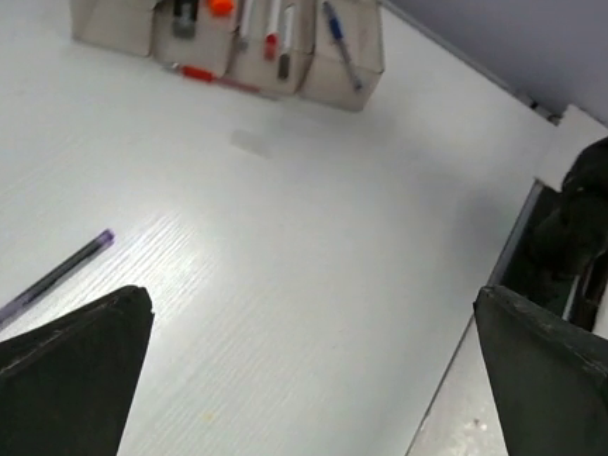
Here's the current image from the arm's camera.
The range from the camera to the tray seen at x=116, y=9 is 534 mm.
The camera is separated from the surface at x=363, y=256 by 519 mm.
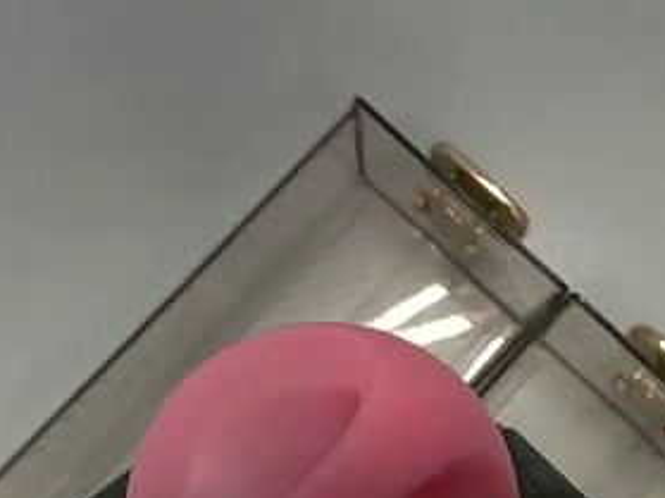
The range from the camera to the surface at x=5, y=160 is 340 mm.
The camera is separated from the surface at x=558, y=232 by 324 mm.
